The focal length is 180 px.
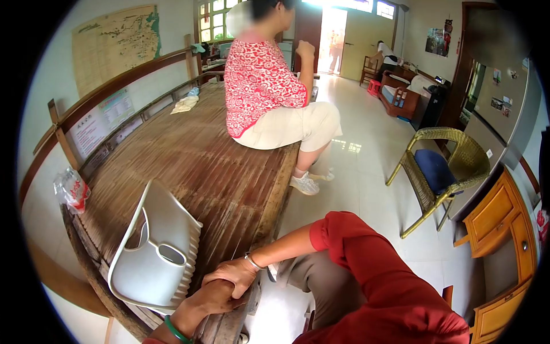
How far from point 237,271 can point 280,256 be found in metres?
0.10

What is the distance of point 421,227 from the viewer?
104.5cm

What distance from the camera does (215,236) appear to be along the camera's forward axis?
18.94 inches

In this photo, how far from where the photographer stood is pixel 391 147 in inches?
79.11

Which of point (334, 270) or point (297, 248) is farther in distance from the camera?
point (297, 248)

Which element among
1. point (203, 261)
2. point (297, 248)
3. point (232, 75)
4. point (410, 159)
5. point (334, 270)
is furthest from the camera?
point (410, 159)

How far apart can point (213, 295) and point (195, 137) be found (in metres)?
0.84

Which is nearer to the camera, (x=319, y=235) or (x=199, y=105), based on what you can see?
(x=319, y=235)

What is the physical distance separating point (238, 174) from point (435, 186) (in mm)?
1130

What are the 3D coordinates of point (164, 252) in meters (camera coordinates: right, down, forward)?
(-0.337, 0.225, 0.361)

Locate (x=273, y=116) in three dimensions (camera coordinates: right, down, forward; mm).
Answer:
(-50, -218, 669)

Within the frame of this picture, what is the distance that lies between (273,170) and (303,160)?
0.18 meters

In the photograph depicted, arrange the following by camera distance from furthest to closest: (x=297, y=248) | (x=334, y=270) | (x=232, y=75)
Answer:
1. (x=232, y=75)
2. (x=297, y=248)
3. (x=334, y=270)

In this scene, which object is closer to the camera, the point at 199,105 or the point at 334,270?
the point at 334,270

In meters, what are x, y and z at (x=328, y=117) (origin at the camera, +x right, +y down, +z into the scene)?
(0.161, -0.202, 0.631)

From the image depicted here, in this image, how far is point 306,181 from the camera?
3.058ft

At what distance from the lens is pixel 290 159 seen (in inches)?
29.46

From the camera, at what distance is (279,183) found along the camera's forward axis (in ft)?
2.14

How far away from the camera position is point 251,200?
593mm

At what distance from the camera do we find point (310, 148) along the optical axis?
72.6cm

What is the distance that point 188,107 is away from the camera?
1158 mm

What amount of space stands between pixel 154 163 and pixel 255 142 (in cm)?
55.3

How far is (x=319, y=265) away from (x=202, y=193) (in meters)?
0.49
